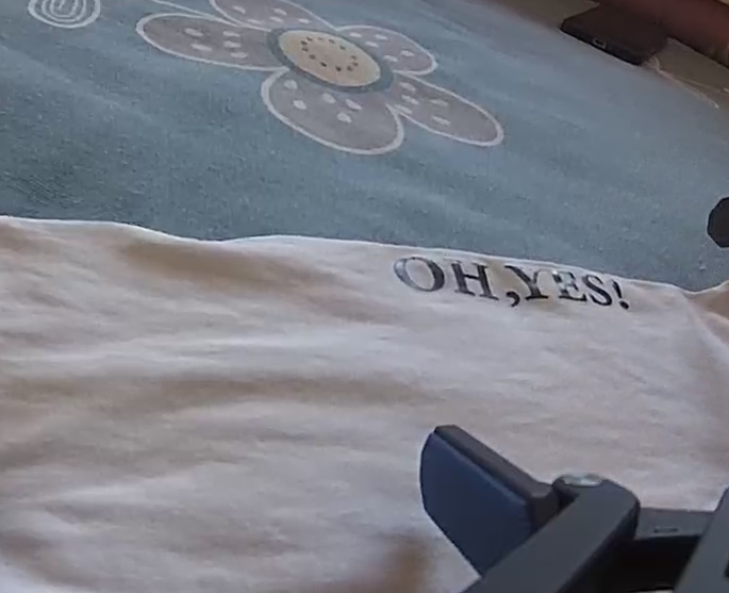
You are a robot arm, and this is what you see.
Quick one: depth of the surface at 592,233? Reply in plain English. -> The camera is separated from the surface at 592,233 by 31.0 cm.
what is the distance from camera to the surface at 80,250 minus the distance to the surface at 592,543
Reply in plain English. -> With the surface at 592,543 set to zero depth, the surface at 80,250 sits at 11.3 cm.
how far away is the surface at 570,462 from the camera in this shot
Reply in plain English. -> Along the camera's viewing axis, the surface at 570,462 is 19.1 cm out.
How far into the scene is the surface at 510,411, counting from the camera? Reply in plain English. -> The surface at 510,411 lies at roughly 20.0 cm from the camera.
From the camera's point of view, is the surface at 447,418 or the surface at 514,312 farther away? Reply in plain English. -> From the camera's viewpoint, the farther of the surface at 514,312 and the surface at 447,418 is the surface at 514,312.
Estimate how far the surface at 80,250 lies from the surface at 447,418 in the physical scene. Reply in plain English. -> Measured in 3D, the distance from the surface at 447,418 to the surface at 80,250 is 10.4 cm.
